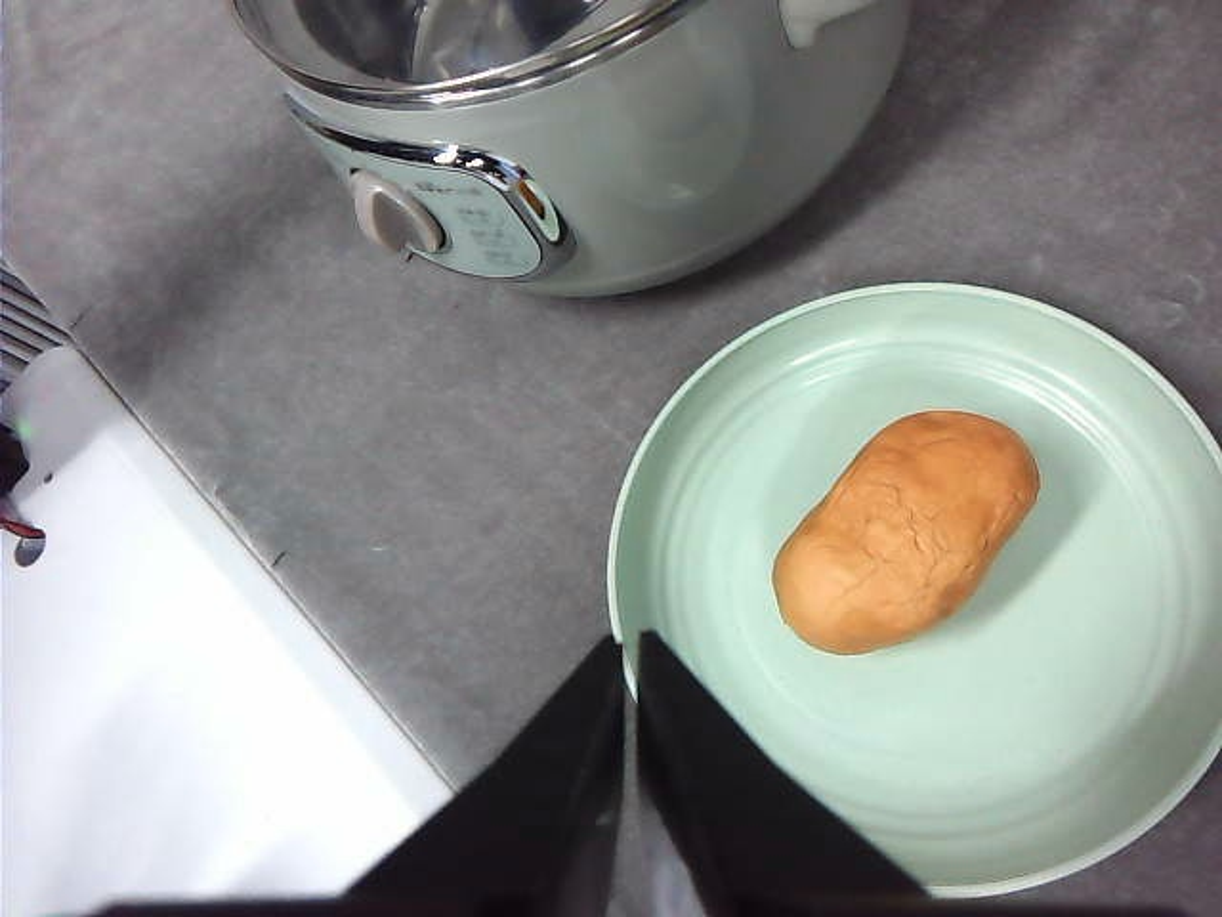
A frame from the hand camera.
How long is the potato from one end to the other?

8.8 centimetres.

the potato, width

5.0 centimetres.

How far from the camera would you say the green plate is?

27.2 centimetres.

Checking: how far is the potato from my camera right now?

25.3 centimetres.

